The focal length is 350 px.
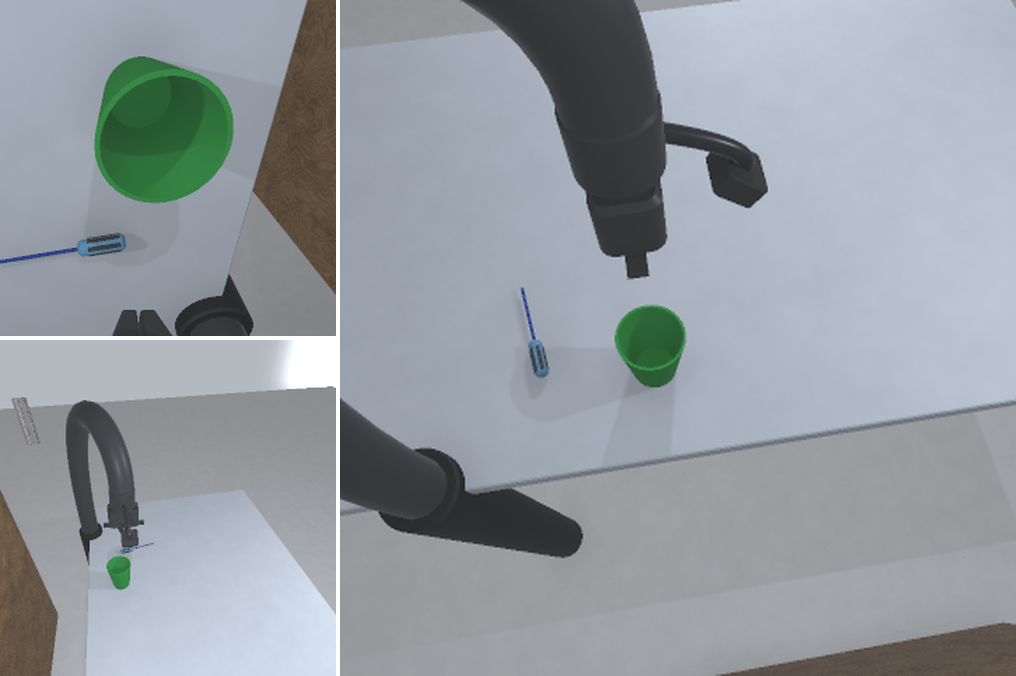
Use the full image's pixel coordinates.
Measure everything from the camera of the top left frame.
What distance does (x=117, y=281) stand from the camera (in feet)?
1.180

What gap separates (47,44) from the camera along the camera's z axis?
24.5 centimetres

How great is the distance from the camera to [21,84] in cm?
25.1

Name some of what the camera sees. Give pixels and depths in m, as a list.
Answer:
- cup [161, 131]: 0.272 m
- screwdriver [86, 248]: 0.311 m

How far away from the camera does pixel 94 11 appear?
9.66 inches

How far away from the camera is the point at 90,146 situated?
0.285 m

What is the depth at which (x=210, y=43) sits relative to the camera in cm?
27.5

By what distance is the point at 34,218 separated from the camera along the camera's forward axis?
301 mm

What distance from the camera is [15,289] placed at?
1.094ft
